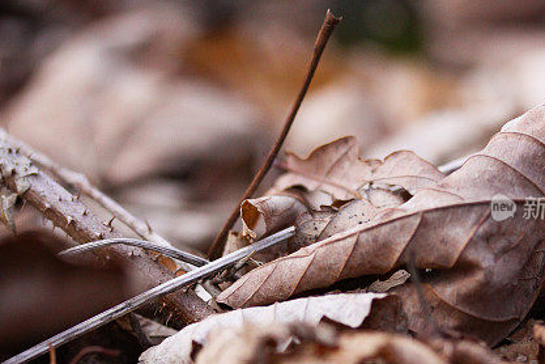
The decaying leaf fragment near (467, 223) appears at a camera distance of 25.0 centimeters.
Measured from the camera, the closer of pixel (8, 265) and pixel (331, 173) is pixel (8, 265).
The estimated depth of the thin twig near (281, 136) from the camera is 27.7 centimeters.
Judging by eye, pixel (183, 351) is 24.4 centimeters from the camera.
Pixel (366, 308) sits 24.1 centimeters from the camera.
